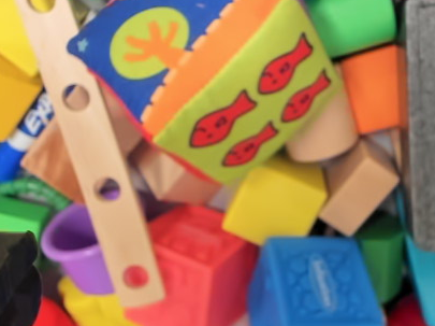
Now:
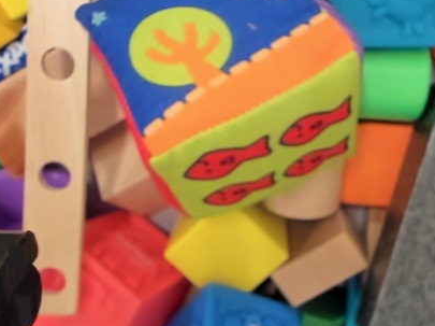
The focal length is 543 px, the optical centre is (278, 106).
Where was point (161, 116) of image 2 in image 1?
[149, 102]
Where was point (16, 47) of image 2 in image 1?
[45, 98]
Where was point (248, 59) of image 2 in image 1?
[204, 33]
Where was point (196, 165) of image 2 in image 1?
[194, 133]
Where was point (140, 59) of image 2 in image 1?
[121, 65]
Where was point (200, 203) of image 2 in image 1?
[221, 168]
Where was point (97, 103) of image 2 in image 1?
[124, 121]
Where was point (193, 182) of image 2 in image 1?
[202, 149]
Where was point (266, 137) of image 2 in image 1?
[244, 91]
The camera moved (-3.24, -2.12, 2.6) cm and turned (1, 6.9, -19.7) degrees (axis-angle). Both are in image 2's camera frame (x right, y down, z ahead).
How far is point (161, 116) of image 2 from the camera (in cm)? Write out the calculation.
In image 1: (149, 102)
Lens distortion: small
With the camera's turn undone = (149, 102) rotated by (-1, -6.9, 19.7) degrees = (87, 55)
Parallax in x = 87 − 161 = -74 px
Pixels from centre = 87 − 278 = -191 px
Depth = (focal length × move right − pixels from centre × move ahead) / parallax = (543 × (-3.24) − (-191) × 2.6) / (-74) = (-1759.32 − (-496.6)) / (-74) = -1262.72 / (-74) = 17.1 cm
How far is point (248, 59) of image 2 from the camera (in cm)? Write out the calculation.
In image 1: (204, 33)
Lens distortion: small
With the camera's turn undone = (204, 33) rotated by (-1, -6.9, 19.7) degrees = (166, 9)
Parallax in x = 166 − 248 = -82 px
Pixels from centre = 166 − 278 = -112 px
Depth = (focal length × move right − pixels from centre × move ahead) / parallax = (543 × (-3.24) − (-112) × 2.6) / (-82) = (-1759.32 − (-291.2)) / (-82) = -1468.12 / (-82) = 17.9 cm
